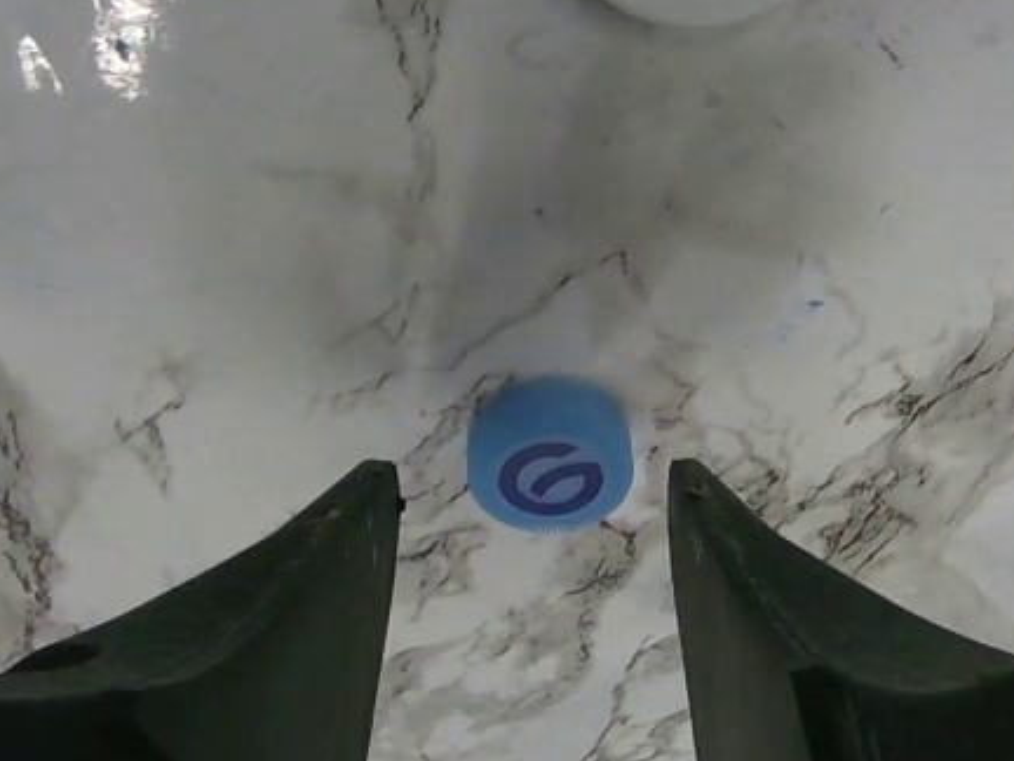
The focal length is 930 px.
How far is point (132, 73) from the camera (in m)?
0.13
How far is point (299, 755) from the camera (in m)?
0.09
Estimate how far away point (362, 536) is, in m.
0.12
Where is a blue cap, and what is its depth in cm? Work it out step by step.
Location: (548, 445)
Edges: (468, 453), (630, 453)
Size in pixels = 630 − 468 = 162 px
Physical size ≈ 3.0 cm
Distance from the camera = focal length × physical size ÷ size in pixels = 930 × 3.0 ÷ 162 = 17.2 cm
